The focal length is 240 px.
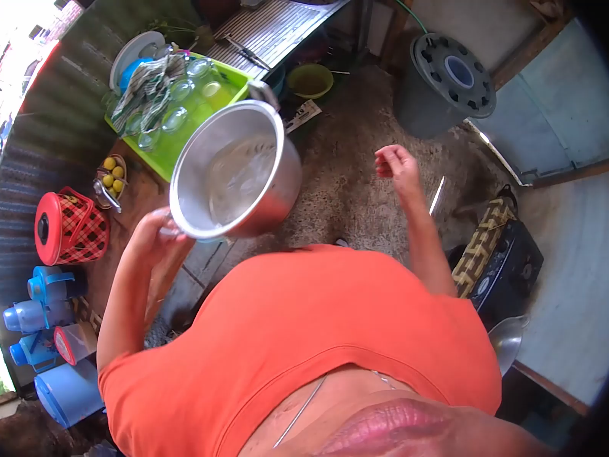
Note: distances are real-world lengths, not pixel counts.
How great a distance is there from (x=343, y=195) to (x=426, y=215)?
1045 mm

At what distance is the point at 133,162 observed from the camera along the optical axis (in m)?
0.575

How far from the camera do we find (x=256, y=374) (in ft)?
0.498

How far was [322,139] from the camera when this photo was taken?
55.32 inches

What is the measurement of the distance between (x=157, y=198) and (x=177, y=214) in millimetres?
291

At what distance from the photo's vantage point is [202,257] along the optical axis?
120.3cm

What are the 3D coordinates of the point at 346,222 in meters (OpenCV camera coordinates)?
(0.251, -0.033, 1.382)

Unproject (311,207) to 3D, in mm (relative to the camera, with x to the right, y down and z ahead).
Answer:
(43, -126, 1410)

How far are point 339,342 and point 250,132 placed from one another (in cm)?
42.3

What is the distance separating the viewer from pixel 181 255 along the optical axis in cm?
59.5

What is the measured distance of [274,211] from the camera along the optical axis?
1.111ft

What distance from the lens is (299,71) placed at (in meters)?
1.019

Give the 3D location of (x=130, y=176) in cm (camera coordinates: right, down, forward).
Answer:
(-54.9, -16.6, 58.2)

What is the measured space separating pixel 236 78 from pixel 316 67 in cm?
69.5

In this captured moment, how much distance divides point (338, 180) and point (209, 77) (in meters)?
1.011

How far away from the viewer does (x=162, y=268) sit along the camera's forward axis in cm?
57.1

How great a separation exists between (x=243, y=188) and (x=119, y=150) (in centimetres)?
56.5

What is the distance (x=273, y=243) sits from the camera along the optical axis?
1.410m
